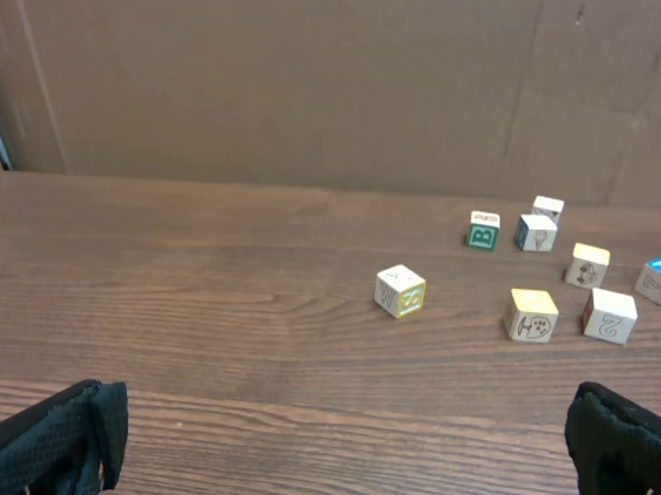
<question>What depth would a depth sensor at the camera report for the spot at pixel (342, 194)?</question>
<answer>0.607 meters</answer>
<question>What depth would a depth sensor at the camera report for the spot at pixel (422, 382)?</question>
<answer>0.320 meters</answer>
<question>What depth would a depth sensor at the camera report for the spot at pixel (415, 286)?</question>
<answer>0.375 meters</answer>
